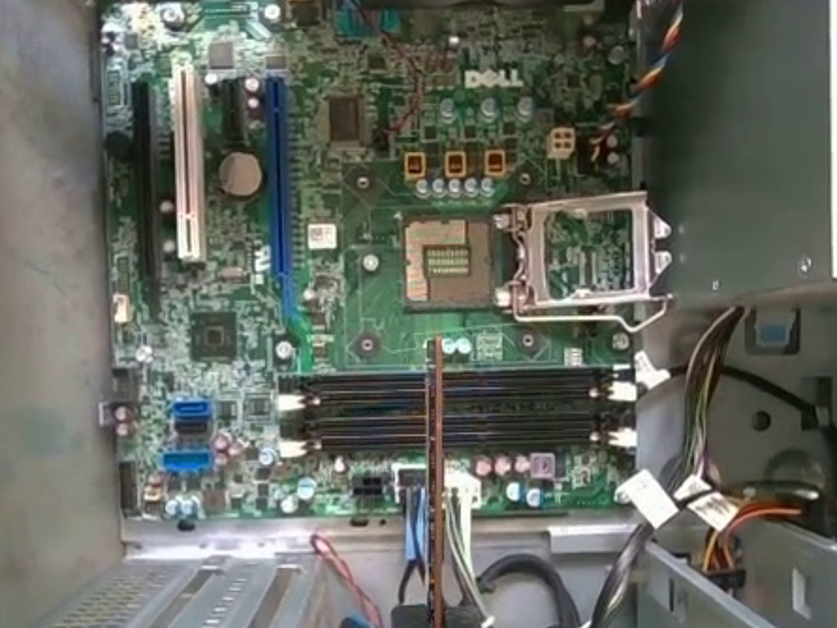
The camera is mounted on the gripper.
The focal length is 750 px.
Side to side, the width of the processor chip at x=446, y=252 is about 4 centimeters.
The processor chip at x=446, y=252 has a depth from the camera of 34 centimeters.
